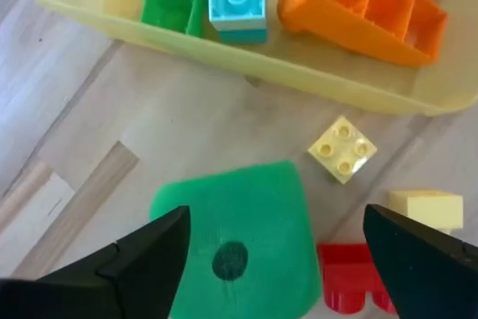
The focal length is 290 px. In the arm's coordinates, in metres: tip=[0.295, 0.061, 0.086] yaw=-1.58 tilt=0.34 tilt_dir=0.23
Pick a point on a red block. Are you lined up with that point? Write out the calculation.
Red block: at (350, 276)
Going straight down, the gripper lands at: (279, 189)
Gap right in the picture: about 0.042 m
Gap up in the picture: about -0.051 m
Picture right, in the arm's axes = (cos(yaw), sin(yaw)) = (cos(-1.58), sin(-1.58)) = (-0.009, -1.000)
Picture up, in the arm's axes = (-sin(yaw), cos(yaw)) = (1.000, -0.009)
Move = gap right * picture right + gap up * picture up = 0.042 * (-0.009, -1.000) + (-0.051) * (1.000, -0.009) = (-0.051, -0.042) m
Target = tip + move = (0.295, 0.061) + (-0.051, -0.042) = (0.244, 0.019) m
Length of the move = sqrt((-0.051)^2 + (-0.042)^2) = 0.066 m
Lined up (within 0.02 m)? 0.066 >= 0.02, so no
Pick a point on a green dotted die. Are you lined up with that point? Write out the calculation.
Green dotted die: at (231, 244)
Going straight down, the gripper lands at: (279, 189)
Gap right in the picture: about -0.022 m
Gap up in the picture: about -0.017 m
Picture right, in the arm's axes = (cos(yaw), sin(yaw)) = (cos(-1.58), sin(-1.58)) = (-0.009, -1.000)
Picture up, in the arm's axes = (-sin(yaw), cos(yaw)) = (1.000, -0.009)
Move = gap right * picture right + gap up * picture up = -0.022 * (-0.009, -1.000) + (-0.017) * (1.000, -0.009) = (-0.017, 0.022) m
Target = tip + move = (0.295, 0.061) + (-0.017, 0.022) = (0.278, 0.083) m
Length of the move = sqrt((-0.017)^2 + 0.022^2) = 0.028 m
Lined up (within 0.02 m)? 0.028 >= 0.02, so no
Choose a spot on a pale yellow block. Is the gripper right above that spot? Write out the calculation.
Pale yellow block: at (426, 210)
Going straight down, the gripper lands at: (279, 189)
Gap right in the picture: about 0.087 m
Gap up in the picture: about -0.009 m
Picture right, in the arm's axes = (cos(yaw), sin(yaw)) = (cos(-1.58), sin(-1.58)) = (-0.009, -1.000)
Picture up, in the arm's axes = (-sin(yaw), cos(yaw)) = (1.000, -0.009)
Move = gap right * picture right + gap up * picture up = 0.087 * (-0.009, -1.000) + (-0.009) * (1.000, -0.009) = (-0.010, -0.087) m
Target = tip + move = (0.295, 0.061) + (-0.010, -0.087) = (0.285, -0.026) m
Length of the move = sqrt((-0.010)^2 + (-0.087)^2) = 0.088 m
Lined up (within 0.02 m)? 0.088 >= 0.02, so no
